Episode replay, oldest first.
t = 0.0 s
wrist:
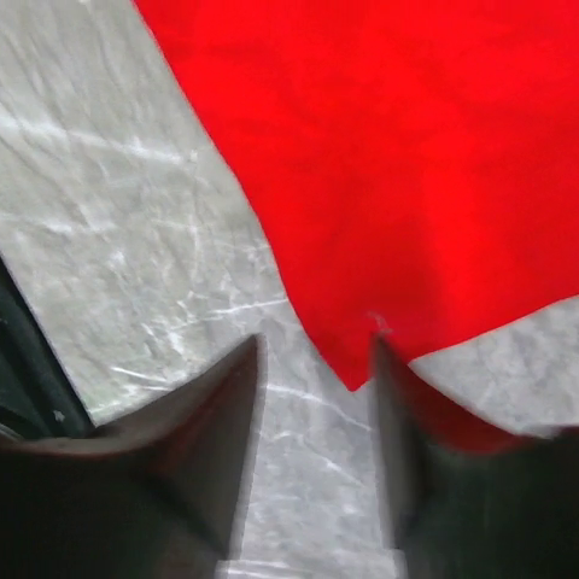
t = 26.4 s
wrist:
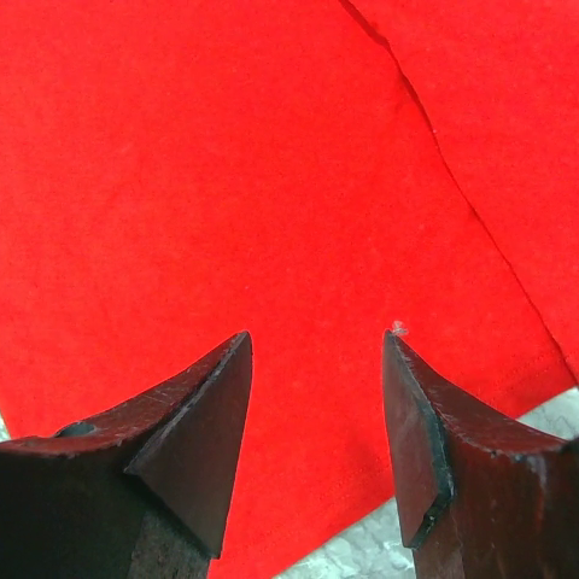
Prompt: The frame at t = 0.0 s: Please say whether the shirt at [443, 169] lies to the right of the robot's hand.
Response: Yes

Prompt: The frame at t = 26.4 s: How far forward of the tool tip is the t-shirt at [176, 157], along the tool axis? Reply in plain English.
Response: Estimated 136 mm.

